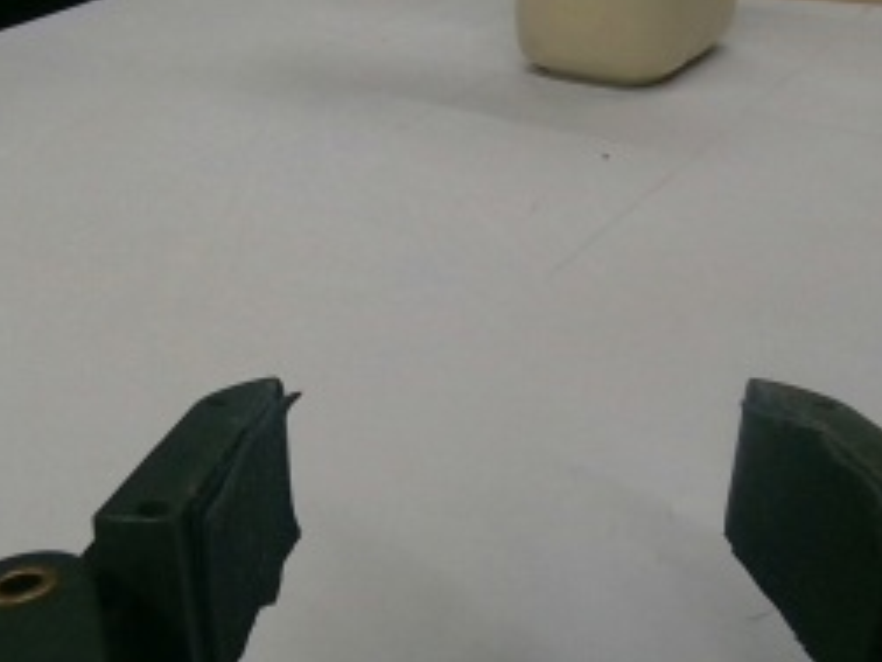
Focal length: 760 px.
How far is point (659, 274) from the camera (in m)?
0.219
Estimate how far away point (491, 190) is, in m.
0.269
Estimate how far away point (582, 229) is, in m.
0.242
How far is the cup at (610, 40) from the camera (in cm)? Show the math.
True size ≈ 8.7 cm
Edges: (519, 40), (719, 40)
Size in pixels = 719 - 519 = 200 px
Distance = focal length · true size / size in pixels = 760 · 8.7 / 200 = 33.1 cm
